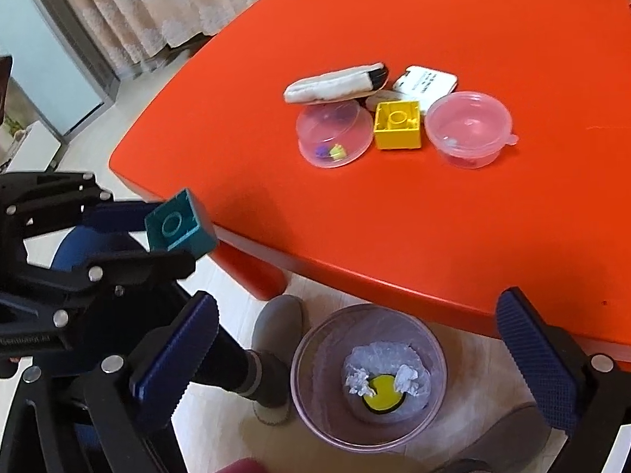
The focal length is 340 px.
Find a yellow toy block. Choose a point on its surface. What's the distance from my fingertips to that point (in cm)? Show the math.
Where the fingertips would meet: pixel (357, 291), depth: about 12.9 cm
Yellow toy block: pixel (396, 123), depth: about 22.9 cm
Forward = object depth - fingertip depth = 22.9 - 12.9 = 10.0 cm
Right of the fingertips: about 2.8 cm
Down from the fingertips: about -9.0 cm
Straight-line distance = sqrt(forward^2 + right^2 + down^2) = sqrt(10.0^2 + 2.8^2 + (-9.0)^2) = 13.7 cm
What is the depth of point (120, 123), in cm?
147.6
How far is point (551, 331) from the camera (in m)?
0.078
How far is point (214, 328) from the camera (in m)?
0.101
